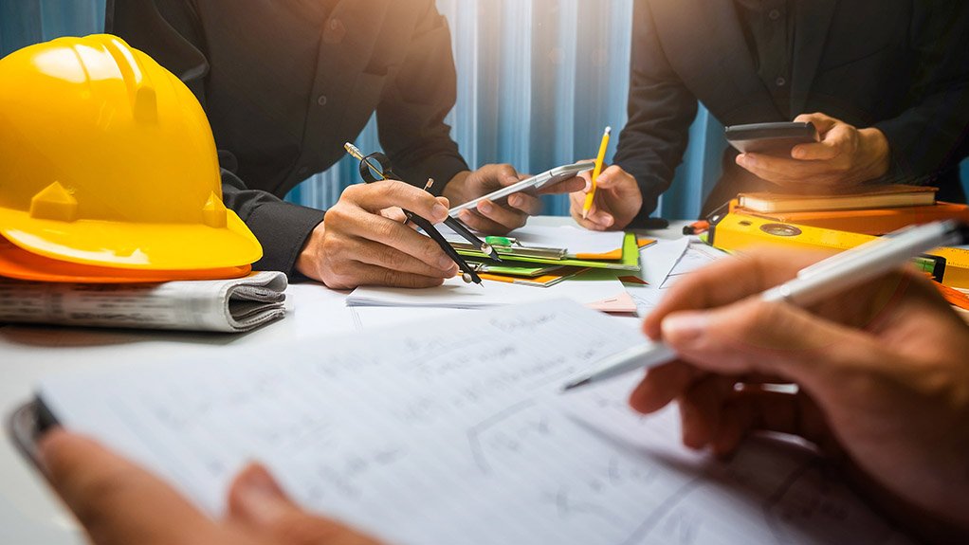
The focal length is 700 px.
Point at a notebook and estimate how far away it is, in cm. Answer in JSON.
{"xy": [838, 198], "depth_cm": 67.6}
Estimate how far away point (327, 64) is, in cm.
90.0
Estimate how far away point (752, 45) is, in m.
0.985
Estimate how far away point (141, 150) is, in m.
0.476
